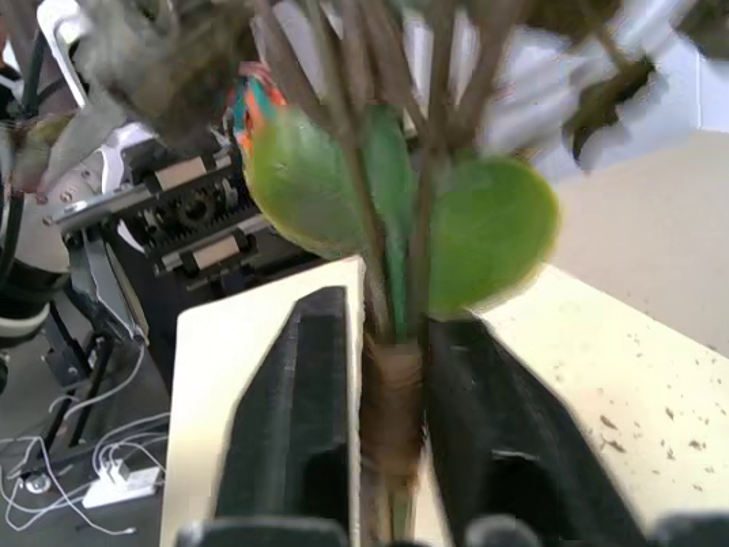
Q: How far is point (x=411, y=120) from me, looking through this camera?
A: roughly 79 millimetres
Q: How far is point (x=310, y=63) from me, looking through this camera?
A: roughly 77 millimetres
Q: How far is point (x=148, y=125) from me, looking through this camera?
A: roughly 90 millimetres
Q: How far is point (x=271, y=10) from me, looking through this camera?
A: roughly 77 millimetres
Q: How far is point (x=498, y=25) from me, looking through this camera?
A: roughly 77 millimetres
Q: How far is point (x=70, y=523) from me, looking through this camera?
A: roughly 1423 millimetres
